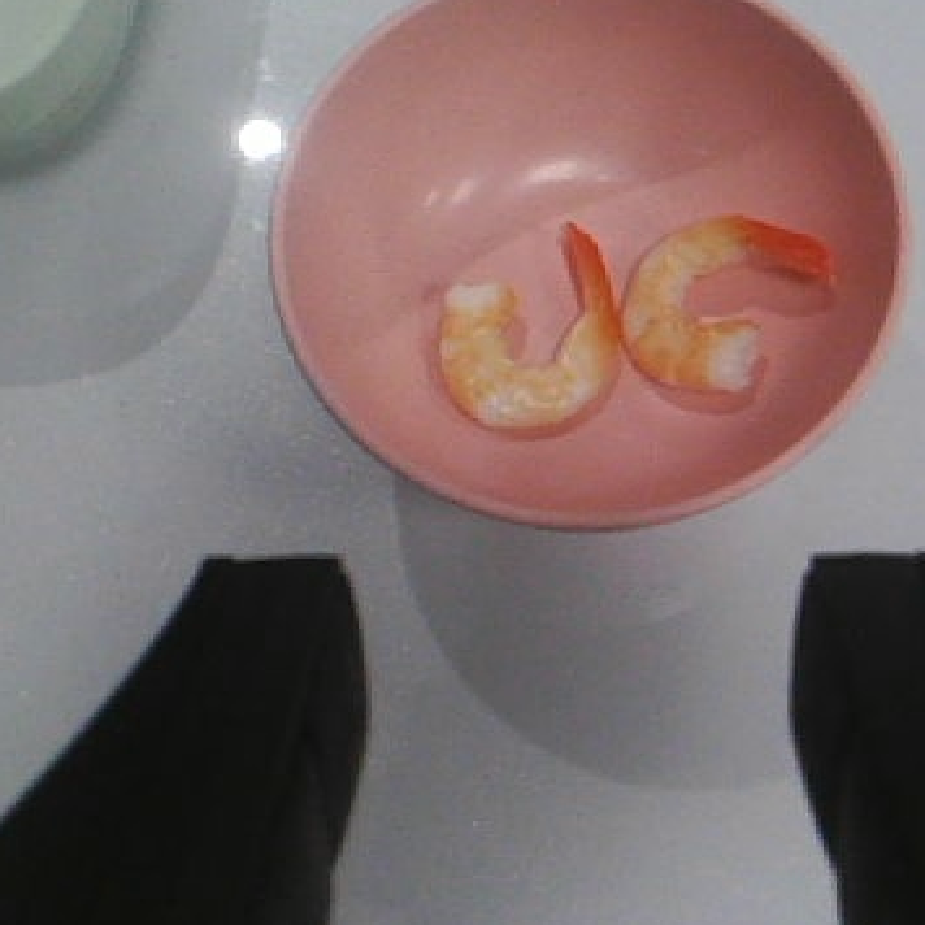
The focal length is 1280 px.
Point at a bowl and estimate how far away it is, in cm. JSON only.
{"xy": [627, 97], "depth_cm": 32.4}
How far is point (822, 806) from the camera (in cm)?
10.5
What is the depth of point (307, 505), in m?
0.312
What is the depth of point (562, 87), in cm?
32.2
